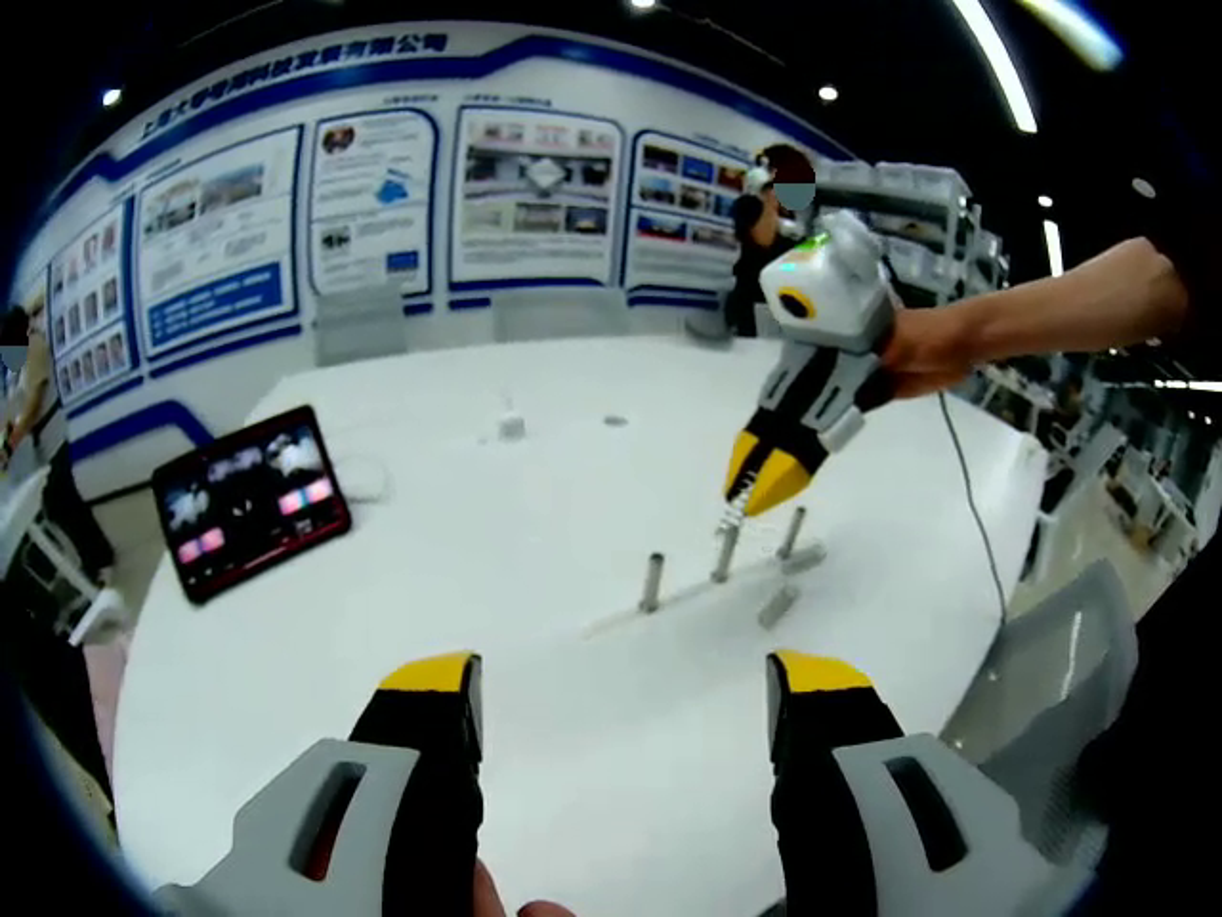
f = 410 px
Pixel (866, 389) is 20.8cm above the table.
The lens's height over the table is 26.1cm.
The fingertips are 15.3cm off the table.
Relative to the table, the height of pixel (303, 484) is 5.4cm.
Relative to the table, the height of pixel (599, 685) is 0.0cm.
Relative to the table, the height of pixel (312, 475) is 5.9cm.
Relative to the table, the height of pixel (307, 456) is 7.5cm.
